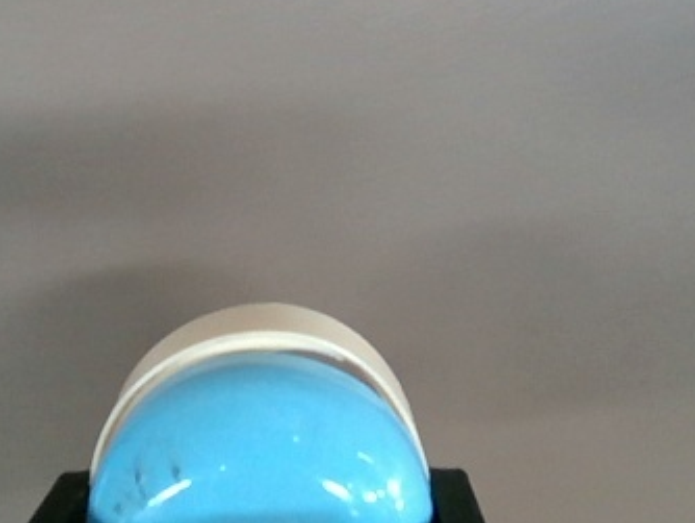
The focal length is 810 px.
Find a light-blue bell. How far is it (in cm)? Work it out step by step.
Pixel: (261, 492)
Endpoints: (90, 504), (429, 504)
Size in the image = 429 - 90 = 339 px
True size ≈ 5.3 cm
Depth = focal length * true size / size in the image = 810 * 5.3 / 339 = 12.7 cm
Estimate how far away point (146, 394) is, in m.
0.13
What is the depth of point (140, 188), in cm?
24.0
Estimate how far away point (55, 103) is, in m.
0.23
